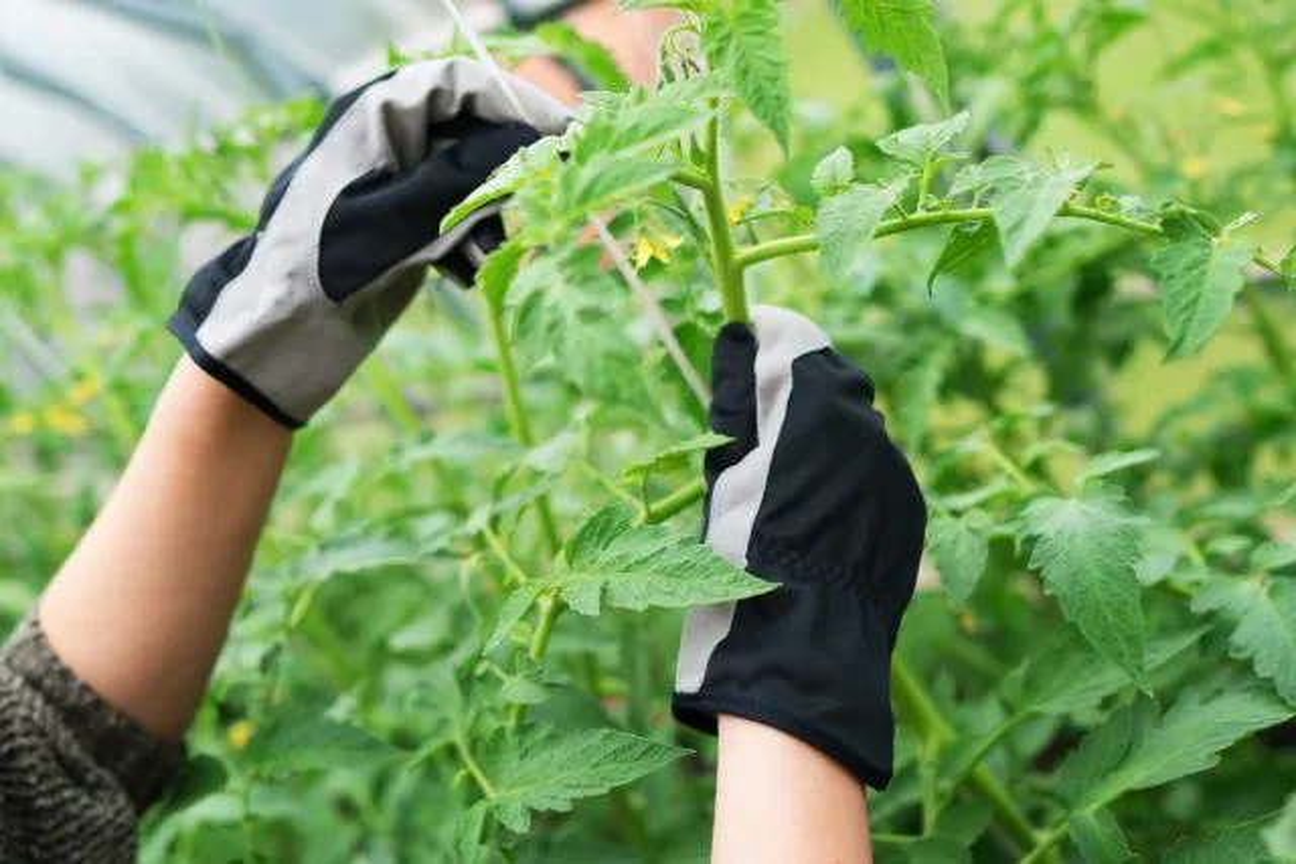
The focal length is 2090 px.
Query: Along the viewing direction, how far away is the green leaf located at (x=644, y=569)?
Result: About 90.6 centimeters.
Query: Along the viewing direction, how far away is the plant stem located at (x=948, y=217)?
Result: About 88.0 centimeters.
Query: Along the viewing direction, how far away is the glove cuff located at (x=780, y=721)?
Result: About 88.9 centimeters.
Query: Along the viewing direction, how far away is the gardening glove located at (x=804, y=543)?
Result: About 92.4 centimeters.
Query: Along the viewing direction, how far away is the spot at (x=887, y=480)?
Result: About 94.8 centimeters.
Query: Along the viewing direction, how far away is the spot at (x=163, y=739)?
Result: About 119.2 centimeters.
